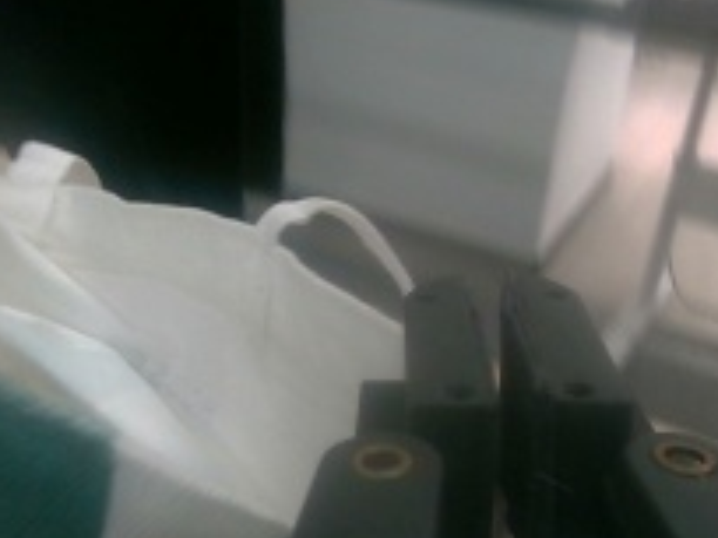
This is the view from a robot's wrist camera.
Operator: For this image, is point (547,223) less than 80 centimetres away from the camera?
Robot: No.
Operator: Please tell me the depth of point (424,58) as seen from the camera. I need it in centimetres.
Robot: 181.2 centimetres or so.
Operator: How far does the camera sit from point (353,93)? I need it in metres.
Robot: Maybe 1.944 metres.
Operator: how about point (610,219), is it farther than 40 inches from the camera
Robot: Yes.
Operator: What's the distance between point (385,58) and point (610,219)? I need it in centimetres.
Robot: 87.8 centimetres
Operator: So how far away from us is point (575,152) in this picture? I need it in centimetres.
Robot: Approximately 195.5 centimetres.
